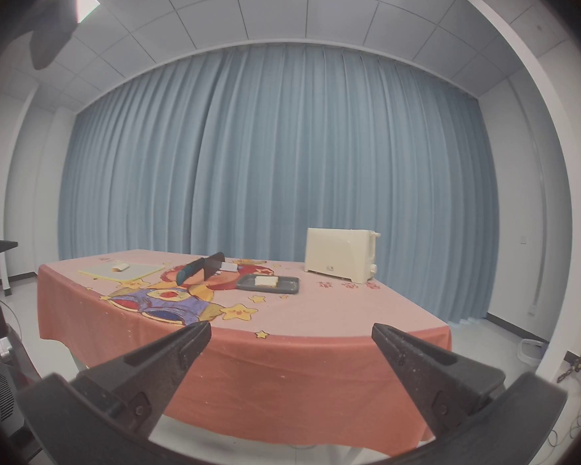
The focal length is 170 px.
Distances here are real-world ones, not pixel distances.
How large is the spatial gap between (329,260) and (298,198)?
80.4 cm

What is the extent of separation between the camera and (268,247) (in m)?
1.280

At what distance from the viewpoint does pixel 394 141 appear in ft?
4.072

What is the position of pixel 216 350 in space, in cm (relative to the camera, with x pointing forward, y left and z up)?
(19.6, 10.3, -16.2)

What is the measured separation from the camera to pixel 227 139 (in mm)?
1268

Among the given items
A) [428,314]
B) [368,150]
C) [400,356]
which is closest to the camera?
[400,356]

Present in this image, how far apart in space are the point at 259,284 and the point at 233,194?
1082 mm

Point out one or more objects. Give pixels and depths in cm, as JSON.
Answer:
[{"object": "cream toaster", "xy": [340, 254], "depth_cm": 52.2}, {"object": "dark grey plate", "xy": [287, 288], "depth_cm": 39.8}, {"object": "knife", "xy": [200, 266], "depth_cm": 38.3}]

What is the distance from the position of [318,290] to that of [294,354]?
0.235 m

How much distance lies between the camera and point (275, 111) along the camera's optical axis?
127.0 cm

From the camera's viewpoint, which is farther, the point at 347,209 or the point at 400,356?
the point at 347,209

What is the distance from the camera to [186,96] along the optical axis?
1.286 metres

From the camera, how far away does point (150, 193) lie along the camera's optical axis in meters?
1.326

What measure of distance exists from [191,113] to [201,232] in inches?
43.96

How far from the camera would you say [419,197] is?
1.253 m

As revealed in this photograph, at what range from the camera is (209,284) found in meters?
0.402

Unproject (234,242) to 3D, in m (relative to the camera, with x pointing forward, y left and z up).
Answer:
(1.320, 0.438, -0.074)

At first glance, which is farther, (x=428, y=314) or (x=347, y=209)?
(x=347, y=209)
